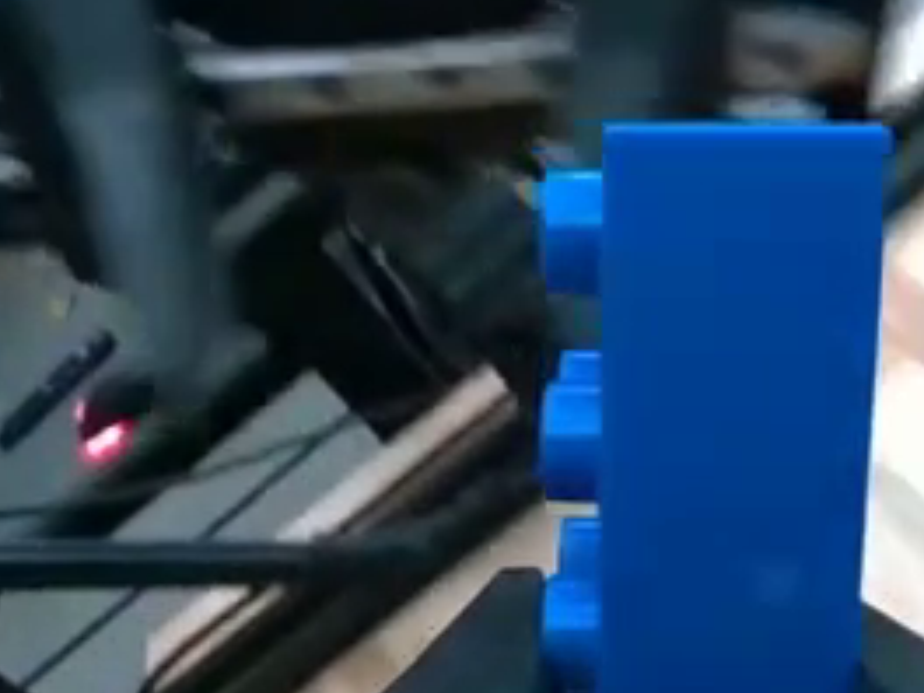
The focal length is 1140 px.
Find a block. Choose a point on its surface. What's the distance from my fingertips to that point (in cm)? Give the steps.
Where the fingertips would meet: pixel (673, 622), depth ~ 10.9 cm
Block: pixel (736, 197), depth ~ 7.8 cm
Forward = object depth - fingertip depth = 7.8 - 10.9 = -3.1 cm
Right of the fingertips ~ 0.1 cm
Down from the fingertips ~ -3.4 cm
Total distance = sqrt(forward**2 + right**2 + down**2) = sqrt((-3.1)**2 + 0.1**2 + (-3.4)**2) = 4.6 cm
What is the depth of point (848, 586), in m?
0.083
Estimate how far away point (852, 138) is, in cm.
7.6
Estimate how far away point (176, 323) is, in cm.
15.5
